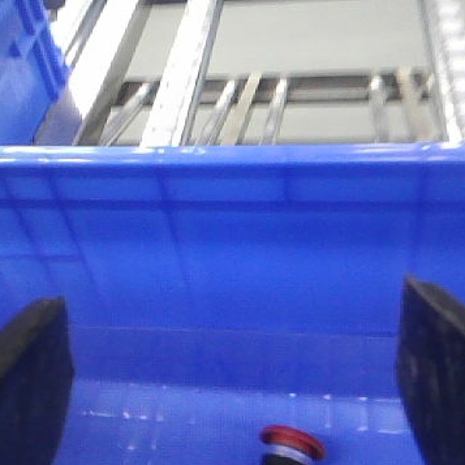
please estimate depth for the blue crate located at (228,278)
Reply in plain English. Around 40.3 cm.
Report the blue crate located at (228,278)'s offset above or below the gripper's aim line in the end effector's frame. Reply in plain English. Shift 13.9 cm down.
